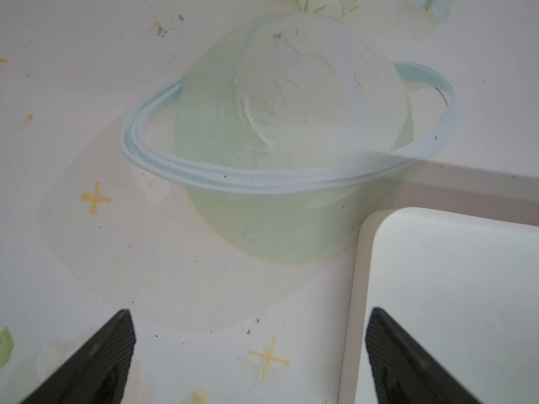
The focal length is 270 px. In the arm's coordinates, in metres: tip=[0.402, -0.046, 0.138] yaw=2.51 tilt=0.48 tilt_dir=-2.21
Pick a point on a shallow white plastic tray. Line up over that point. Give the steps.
Shallow white plastic tray: at (526, 305)
Going straight down, the gripper lands at: (254, 241)
Offset right in the picture: about 0.215 m
Offset up in the picture: about -0.050 m
Picture right, in the arm's axes = (cos(yaw), sin(yaw)) = (cos(2.51), sin(2.51)) = (-0.807, 0.590)
Picture up, in the arm's axes = (-sin(yaw), cos(yaw)) = (-0.590, -0.807)
Move = offset right * picture right + offset up * picture up = 0.215 * (-0.807, 0.590) + (-0.050) * (-0.590, -0.807) = (-0.144, 0.167) m
New position = tip + move = (0.402, -0.046) + (-0.144, 0.167) = (0.258, 0.121) m
Length of the move = sqrt((-0.144)^2 + 0.167^2) = 0.221 m
Already lined up (within 0.02 m)? 0.221 >= 0.02, so no
